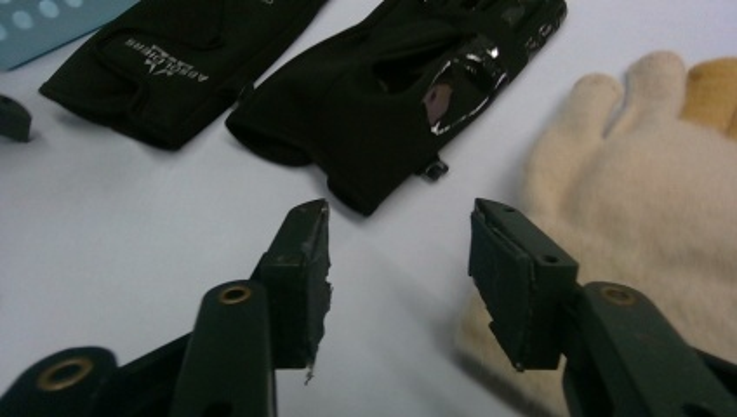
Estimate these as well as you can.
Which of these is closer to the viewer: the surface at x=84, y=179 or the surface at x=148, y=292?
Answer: surface at x=148, y=292
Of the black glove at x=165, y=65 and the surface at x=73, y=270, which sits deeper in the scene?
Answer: black glove at x=165, y=65
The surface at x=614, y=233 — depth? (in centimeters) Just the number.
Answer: 12.1
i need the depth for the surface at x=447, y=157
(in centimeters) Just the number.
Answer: 18.1
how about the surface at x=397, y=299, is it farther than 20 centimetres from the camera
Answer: No.
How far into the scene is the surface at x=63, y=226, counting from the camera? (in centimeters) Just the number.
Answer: 16.9
